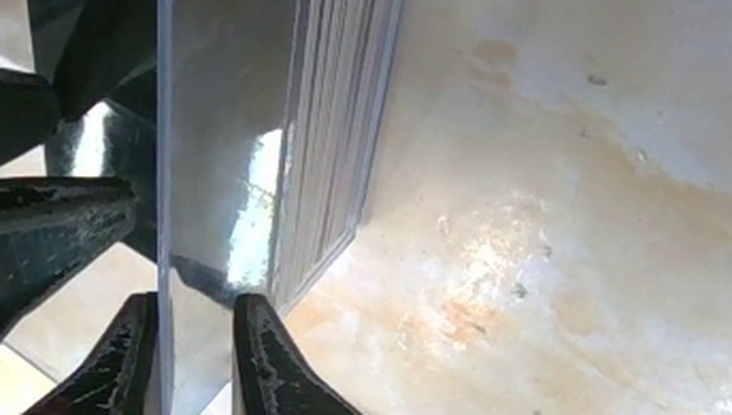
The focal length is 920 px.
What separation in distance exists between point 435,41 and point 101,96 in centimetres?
5.7

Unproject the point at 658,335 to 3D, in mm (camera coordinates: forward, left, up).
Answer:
(165, -49, -21)

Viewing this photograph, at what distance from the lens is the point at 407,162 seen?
17.2cm

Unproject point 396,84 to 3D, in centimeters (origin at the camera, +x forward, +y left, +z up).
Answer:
(16.4, -0.5, 2.2)

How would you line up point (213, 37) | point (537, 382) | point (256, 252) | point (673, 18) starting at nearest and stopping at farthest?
point (213, 37)
point (673, 18)
point (256, 252)
point (537, 382)

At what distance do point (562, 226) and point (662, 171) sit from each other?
0.021 metres

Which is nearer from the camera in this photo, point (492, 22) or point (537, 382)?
point (492, 22)

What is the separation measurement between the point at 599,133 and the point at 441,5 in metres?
0.032

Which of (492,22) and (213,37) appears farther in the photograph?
(492,22)

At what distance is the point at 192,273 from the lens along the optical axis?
14.0cm

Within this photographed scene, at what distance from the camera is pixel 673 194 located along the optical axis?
0.149 meters

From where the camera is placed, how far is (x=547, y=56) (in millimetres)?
146

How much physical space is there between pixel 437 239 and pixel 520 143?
0.030 metres

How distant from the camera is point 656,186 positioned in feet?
0.491

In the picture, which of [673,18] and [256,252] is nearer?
[673,18]

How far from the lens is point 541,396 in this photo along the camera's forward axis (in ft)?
0.619

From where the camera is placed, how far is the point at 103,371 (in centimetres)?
10.3

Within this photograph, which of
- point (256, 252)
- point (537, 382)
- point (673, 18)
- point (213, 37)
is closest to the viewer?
point (213, 37)

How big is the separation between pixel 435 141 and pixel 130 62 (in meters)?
0.056

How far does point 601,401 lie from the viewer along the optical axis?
181 millimetres

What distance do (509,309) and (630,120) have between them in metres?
0.049

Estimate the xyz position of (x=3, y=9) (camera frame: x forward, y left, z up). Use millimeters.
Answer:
(207, 86, 47)

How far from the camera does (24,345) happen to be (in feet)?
1.015
